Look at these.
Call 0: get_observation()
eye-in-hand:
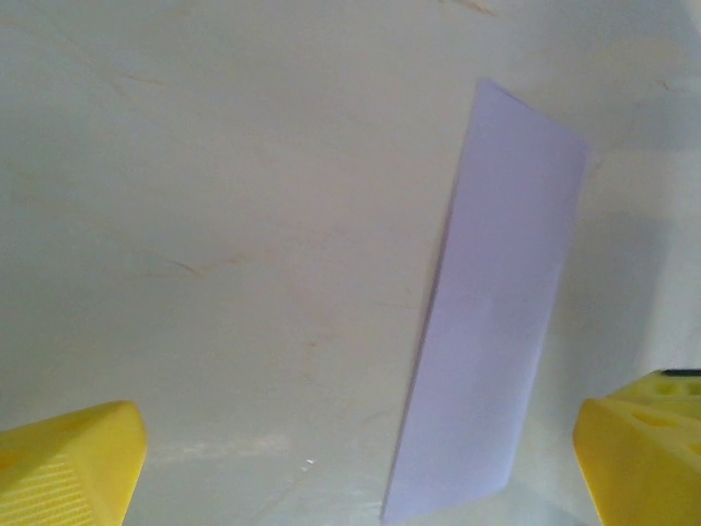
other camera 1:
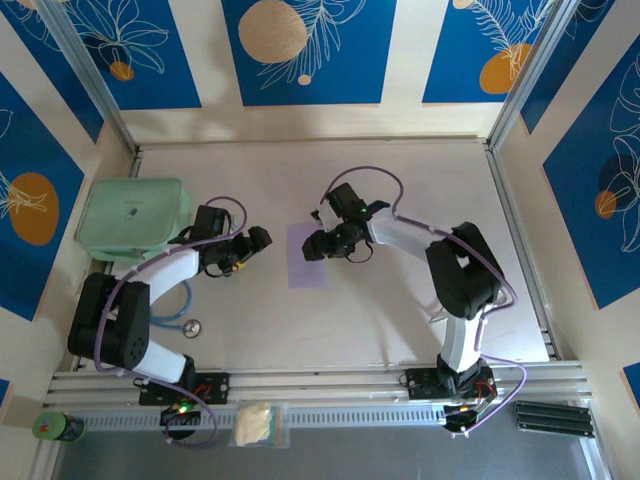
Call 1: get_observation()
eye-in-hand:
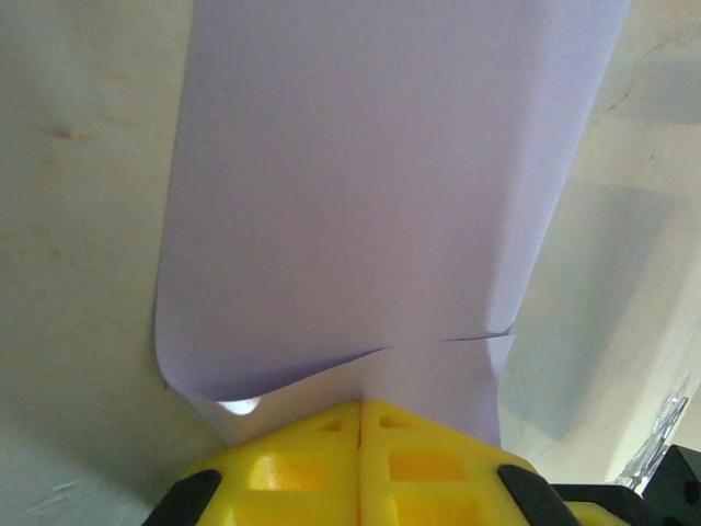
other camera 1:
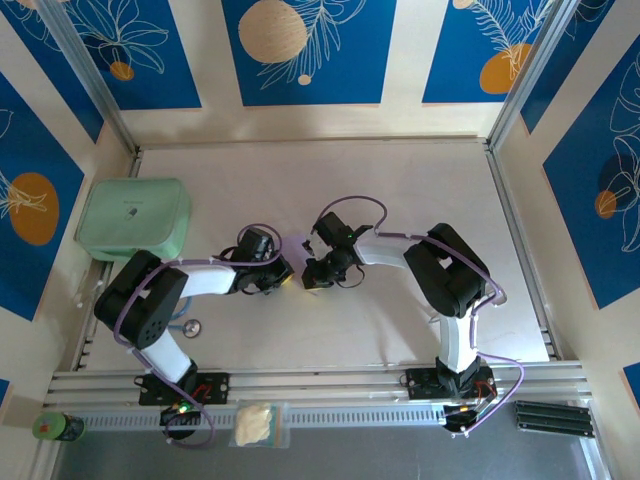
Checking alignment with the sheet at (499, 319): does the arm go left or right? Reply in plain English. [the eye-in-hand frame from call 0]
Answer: With respect to the fingers, the sheet at (499, 319) is located on the right.
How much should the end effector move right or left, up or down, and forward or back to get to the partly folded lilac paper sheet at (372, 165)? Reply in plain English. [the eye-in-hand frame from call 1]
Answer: Measured from the fingertips in the gripper frame, the partly folded lilac paper sheet at (372, 165) lies 0.2 centimetres to the right, 5.5 centimetres up and 0.4 centimetres forward.
